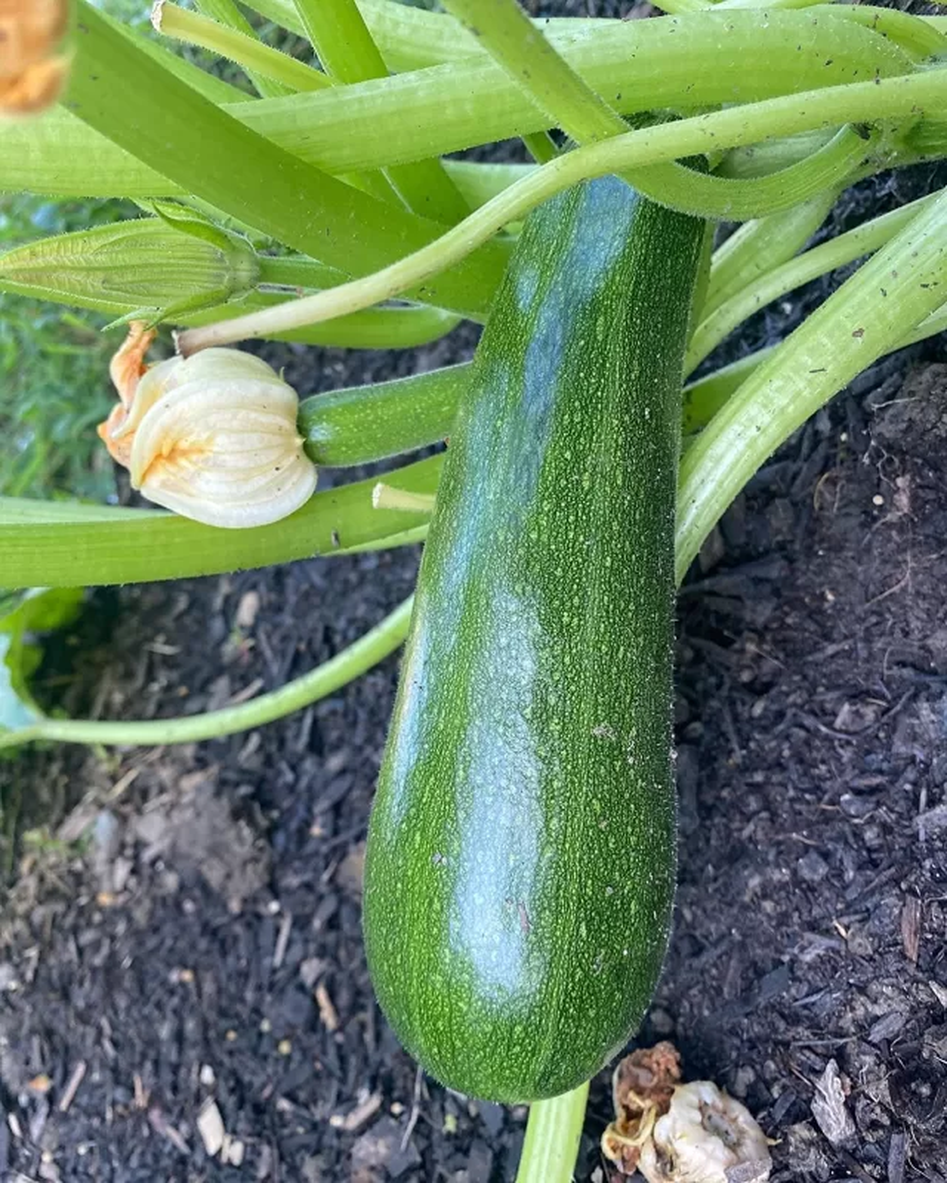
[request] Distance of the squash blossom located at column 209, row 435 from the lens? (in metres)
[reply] The z-distance from the camera to the squash blossom located at column 209, row 435 is 0.507 metres.
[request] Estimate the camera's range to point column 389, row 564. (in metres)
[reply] In camera coordinates, point column 389, row 564 has a depth of 0.694 metres.
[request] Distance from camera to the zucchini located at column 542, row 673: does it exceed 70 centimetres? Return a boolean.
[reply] False
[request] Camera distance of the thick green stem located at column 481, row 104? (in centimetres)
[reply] In camera coordinates, the thick green stem located at column 481, row 104 has a depth of 44.7 centimetres.
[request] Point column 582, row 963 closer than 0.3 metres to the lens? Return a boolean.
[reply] False
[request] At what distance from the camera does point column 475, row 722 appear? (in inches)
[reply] Relative to the camera, point column 475, row 722 sits at a depth of 19.1 inches.
